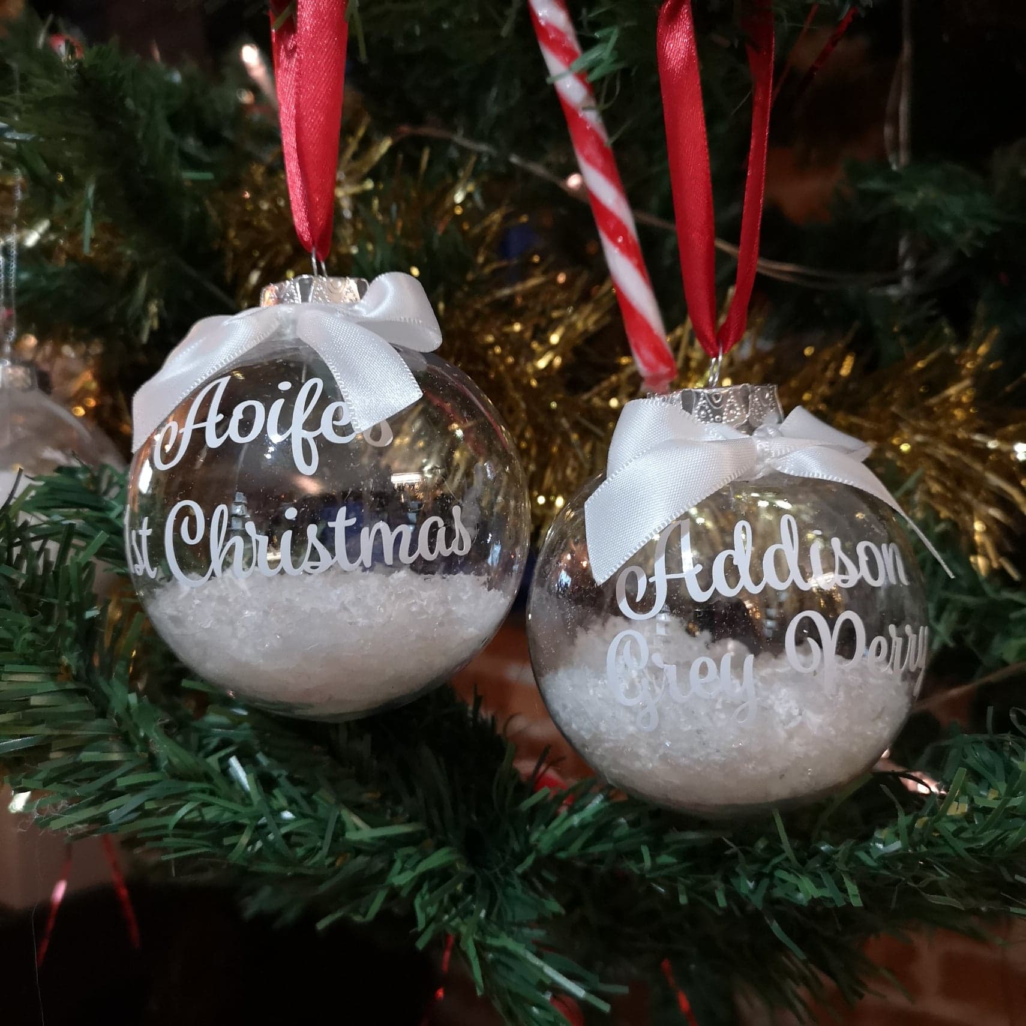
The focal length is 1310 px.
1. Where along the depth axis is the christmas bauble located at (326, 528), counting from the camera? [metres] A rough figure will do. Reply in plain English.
The camera is separated from the christmas bauble located at (326, 528) by 0.25 m.
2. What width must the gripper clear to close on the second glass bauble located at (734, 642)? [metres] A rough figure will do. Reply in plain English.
The second glass bauble located at (734, 642) is roughly 0.08 m across.
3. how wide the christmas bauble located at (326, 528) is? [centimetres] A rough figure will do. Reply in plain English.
The width of the christmas bauble located at (326, 528) is 8 cm.
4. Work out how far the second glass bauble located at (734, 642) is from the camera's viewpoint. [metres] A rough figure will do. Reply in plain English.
The second glass bauble located at (734, 642) sits 0.25 m from the camera.
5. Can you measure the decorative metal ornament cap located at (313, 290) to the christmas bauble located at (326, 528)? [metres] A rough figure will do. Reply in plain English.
Taking depth into account, the decorative metal ornament cap located at (313, 290) and the christmas bauble located at (326, 528) are 0.06 m apart.
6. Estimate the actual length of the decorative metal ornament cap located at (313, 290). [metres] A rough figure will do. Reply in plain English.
The physical length of the decorative metal ornament cap located at (313, 290) comes to roughly 0.02 m.
